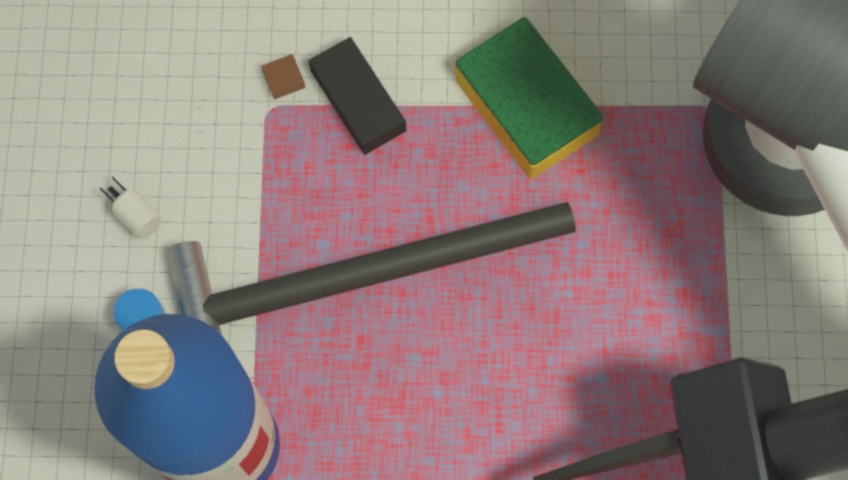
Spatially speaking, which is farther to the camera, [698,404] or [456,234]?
[456,234]

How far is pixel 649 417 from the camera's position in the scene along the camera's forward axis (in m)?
1.110

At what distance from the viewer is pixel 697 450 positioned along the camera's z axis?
891 millimetres

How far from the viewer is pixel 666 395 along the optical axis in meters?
1.115

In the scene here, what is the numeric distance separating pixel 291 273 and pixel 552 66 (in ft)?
0.854

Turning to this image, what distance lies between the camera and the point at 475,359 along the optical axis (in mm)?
1124

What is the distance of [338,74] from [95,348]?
286 mm

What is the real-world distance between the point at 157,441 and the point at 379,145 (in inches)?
15.17

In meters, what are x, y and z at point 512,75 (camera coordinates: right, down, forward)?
(0.069, -0.129, 1.151)

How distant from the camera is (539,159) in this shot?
1.130 metres

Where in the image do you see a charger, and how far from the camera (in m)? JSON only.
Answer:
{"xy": [134, 211], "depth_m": 1.129}

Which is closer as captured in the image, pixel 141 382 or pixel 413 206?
pixel 141 382

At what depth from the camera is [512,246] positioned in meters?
1.133

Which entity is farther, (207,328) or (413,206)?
(413,206)

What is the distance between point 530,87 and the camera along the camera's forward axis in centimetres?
114.8

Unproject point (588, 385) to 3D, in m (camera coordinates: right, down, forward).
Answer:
(0.125, 0.111, 1.118)

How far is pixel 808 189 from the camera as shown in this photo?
1125 mm

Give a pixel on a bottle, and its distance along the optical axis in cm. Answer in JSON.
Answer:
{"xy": [185, 402], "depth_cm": 84.5}

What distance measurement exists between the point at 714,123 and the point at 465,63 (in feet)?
0.654
